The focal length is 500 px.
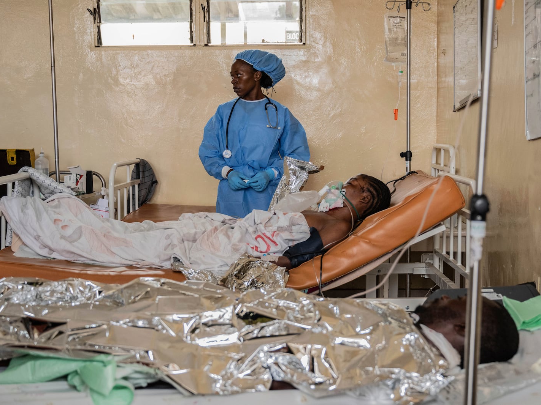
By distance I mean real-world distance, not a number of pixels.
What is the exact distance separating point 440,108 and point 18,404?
329 cm

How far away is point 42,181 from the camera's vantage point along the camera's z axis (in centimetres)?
272

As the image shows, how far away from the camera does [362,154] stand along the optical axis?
3797mm

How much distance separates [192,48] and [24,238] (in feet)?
6.71

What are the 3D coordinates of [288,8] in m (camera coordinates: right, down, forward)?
(0.14, -1.45, 3.75)

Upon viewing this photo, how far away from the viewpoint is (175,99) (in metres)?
3.85

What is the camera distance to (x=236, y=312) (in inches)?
49.6

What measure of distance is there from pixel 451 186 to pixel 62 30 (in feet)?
10.4

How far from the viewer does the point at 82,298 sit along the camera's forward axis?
52.2 inches

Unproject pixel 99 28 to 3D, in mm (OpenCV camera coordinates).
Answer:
(-1312, -1335, 3834)

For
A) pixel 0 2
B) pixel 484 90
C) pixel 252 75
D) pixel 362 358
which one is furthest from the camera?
pixel 0 2

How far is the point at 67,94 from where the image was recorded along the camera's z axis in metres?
3.88

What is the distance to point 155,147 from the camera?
3910mm

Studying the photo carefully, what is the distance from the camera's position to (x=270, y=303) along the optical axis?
1.31m

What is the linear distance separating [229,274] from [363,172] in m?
2.10

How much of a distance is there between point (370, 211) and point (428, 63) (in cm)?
168

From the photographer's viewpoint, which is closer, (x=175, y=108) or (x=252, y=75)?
(x=252, y=75)

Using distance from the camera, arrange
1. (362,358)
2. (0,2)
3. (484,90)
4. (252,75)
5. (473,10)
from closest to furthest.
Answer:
(484,90) < (362,358) < (473,10) < (252,75) < (0,2)

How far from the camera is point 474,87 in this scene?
2.57 meters

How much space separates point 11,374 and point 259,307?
60 centimetres

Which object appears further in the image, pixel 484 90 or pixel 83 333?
pixel 83 333

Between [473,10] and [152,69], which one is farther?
[152,69]

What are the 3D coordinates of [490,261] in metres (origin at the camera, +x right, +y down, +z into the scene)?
(1.06, 0.29, 2.44)
